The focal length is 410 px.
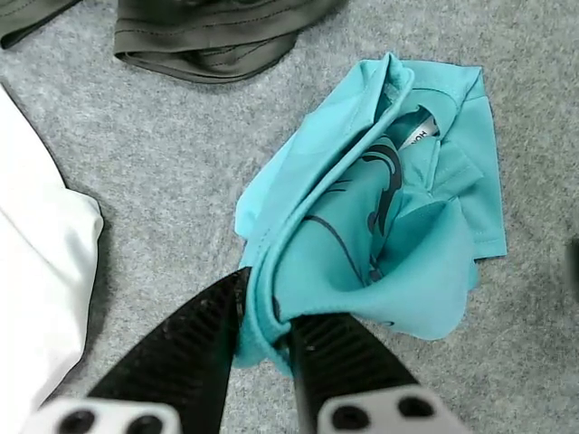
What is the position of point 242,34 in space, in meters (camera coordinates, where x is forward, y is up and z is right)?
(0.239, 0.103, -0.020)

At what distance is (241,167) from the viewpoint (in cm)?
26.0

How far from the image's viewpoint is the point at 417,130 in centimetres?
21.7

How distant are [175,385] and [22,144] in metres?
0.24

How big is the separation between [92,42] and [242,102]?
97mm

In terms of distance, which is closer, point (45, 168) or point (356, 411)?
point (356, 411)

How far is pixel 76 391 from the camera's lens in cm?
28.8

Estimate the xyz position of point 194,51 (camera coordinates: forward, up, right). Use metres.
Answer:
(0.247, 0.096, -0.050)

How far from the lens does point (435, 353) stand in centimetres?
27.5

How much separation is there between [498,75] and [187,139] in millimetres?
191

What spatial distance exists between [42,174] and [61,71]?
65 mm

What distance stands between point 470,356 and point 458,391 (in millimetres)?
26

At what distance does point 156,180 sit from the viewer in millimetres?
262

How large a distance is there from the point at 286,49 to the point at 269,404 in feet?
0.77

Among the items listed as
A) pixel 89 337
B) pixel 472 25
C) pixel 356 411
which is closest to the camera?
pixel 356 411

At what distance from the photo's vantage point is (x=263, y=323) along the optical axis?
114mm

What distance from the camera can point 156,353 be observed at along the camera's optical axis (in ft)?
0.31

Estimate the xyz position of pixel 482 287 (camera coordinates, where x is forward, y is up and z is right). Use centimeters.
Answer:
(26.7, -4.8, 13.3)

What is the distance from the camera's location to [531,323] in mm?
270

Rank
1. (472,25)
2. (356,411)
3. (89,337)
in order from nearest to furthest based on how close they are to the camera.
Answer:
1. (356,411)
2. (472,25)
3. (89,337)

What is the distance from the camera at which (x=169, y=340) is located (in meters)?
0.10

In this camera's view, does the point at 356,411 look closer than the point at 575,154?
Yes
